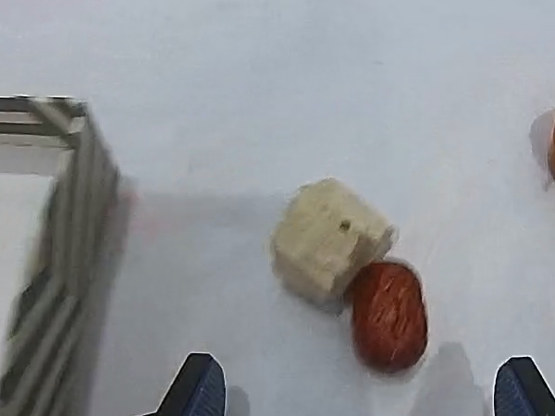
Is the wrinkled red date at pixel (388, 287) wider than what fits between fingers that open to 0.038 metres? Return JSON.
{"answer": false}
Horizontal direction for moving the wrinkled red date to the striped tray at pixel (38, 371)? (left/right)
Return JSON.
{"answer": "left"}
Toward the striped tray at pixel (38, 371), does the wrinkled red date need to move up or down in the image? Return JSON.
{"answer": "down"}
